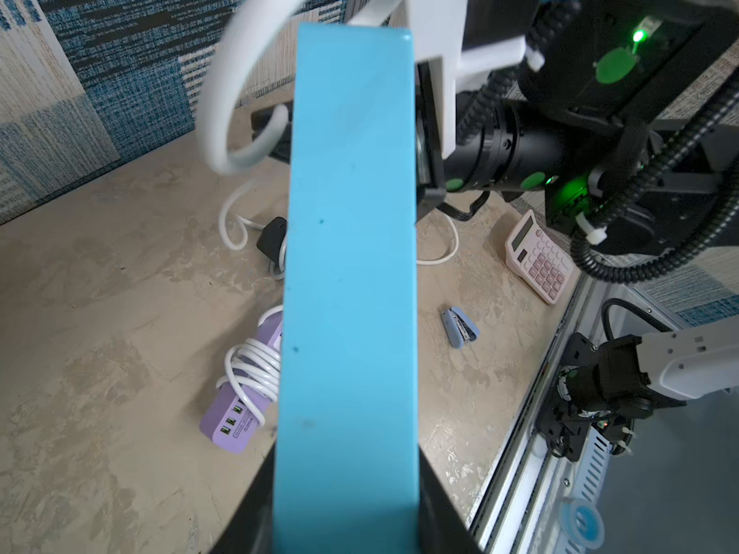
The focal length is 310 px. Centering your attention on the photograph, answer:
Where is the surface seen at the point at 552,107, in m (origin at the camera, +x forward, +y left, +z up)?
(0.185, -0.104, 0.091)

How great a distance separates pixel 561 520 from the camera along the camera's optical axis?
1.454ft

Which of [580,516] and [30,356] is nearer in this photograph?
[30,356]

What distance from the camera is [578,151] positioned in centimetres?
21.5

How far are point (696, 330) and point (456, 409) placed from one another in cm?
28.8

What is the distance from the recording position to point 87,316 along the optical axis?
0.370m

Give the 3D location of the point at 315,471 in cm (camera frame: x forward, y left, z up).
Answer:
(6.3, 1.1, -3.7)

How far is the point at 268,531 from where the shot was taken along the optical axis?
0.197 feet

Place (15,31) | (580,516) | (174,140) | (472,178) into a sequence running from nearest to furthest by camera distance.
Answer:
(472,178)
(15,31)
(580,516)
(174,140)

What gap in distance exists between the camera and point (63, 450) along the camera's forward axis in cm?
31.8

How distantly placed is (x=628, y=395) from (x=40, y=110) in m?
0.815

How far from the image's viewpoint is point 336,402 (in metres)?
0.066

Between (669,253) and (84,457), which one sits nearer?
(669,253)

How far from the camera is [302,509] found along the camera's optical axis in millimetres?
62

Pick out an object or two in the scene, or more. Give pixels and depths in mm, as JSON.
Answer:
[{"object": "strip", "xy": [349, 269], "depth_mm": 71}]

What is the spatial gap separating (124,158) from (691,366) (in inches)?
31.89

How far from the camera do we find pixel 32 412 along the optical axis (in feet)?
1.053

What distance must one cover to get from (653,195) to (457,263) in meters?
0.374
